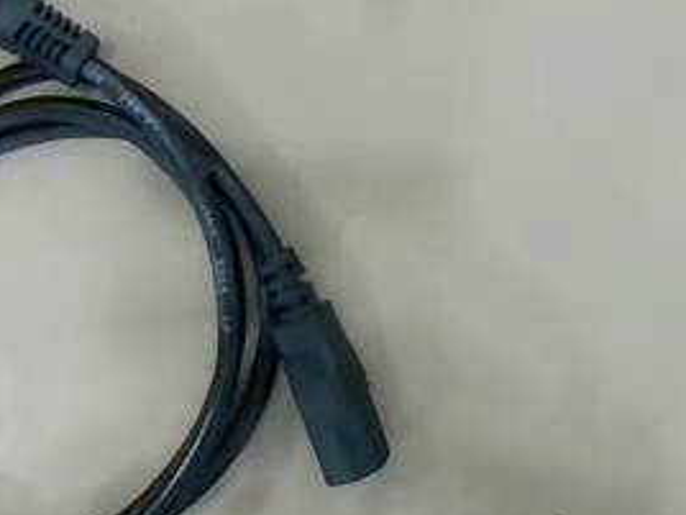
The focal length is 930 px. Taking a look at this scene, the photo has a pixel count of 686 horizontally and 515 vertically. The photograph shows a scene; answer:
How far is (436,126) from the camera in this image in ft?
0.780

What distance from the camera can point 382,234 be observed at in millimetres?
243

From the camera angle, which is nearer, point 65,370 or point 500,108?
point 500,108

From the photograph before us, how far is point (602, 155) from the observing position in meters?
0.234

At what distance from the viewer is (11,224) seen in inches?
9.97

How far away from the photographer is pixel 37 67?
0.240m

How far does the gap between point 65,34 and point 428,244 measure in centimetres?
10.8

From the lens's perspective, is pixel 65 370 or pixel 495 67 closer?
pixel 495 67

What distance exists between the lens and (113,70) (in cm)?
22.8

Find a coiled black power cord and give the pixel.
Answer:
(55, 339)

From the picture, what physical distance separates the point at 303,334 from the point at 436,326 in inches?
1.49

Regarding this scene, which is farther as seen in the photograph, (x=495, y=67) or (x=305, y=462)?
(x=305, y=462)

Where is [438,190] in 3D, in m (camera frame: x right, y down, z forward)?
(0.025, -0.017, 0.240)

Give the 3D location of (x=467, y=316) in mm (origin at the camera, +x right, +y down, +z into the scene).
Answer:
(33, 16, 244)

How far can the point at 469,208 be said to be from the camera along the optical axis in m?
0.240

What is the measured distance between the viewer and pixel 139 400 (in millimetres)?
256

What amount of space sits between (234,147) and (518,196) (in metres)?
0.076
